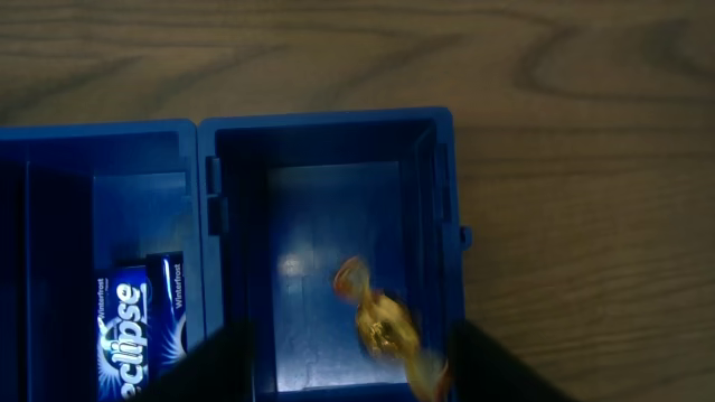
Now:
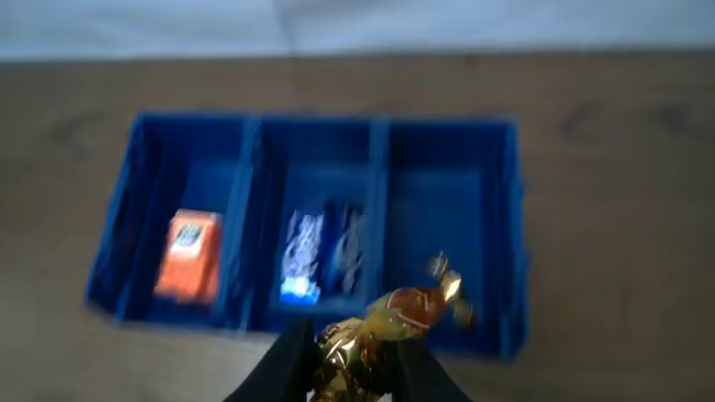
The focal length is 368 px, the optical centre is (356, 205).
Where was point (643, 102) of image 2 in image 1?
[626, 30]
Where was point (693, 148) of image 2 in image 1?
[684, 100]
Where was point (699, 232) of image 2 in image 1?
[682, 223]
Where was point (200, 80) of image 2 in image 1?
out of view
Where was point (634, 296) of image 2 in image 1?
[602, 321]
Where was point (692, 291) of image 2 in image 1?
[667, 305]
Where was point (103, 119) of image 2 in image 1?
out of view
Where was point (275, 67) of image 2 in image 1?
out of view
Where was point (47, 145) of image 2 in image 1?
out of view
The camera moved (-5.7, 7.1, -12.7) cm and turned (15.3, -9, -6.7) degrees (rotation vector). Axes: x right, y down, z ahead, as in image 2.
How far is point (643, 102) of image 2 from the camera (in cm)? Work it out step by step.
Same point in image 1: (626, 30)
Lens distortion: small
Without the rotation = (626, 30) rotated by (-15.3, 9, 6.7) degrees = (714, 160)
Shift in x = 714 − 643 = 71 px
Pixels from centre = 714 − 356 = 358 px
Depth = (focal length × move right − pixels from centre × move ahead) ÷ shift = (368 × (-5.7) − 358 × (-12.7)) ÷ 71 = (-2097.6 − (-4546.6)) ÷ 71 = 2449 ÷ 71 = 34.5 cm
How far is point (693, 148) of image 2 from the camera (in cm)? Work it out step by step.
Same point in image 1: (684, 100)
Lens distortion: small
Without the rotation = (684, 100) rotated by (-15.3, 9, 6.7) degrees = (799, 239)
Shift in x = 799 − 693 = 106 px
Pixels from centre = 799 − 356 = 443 px
Depth = (focal length × move right − pixels from centre × move ahead) ÷ shift = (368 × (-5.7) − 443 × (-12.7)) ÷ 106 = (-2097.6 − (-5626.1)) ÷ 106 = 3528.5 ÷ 106 = 33.3 cm
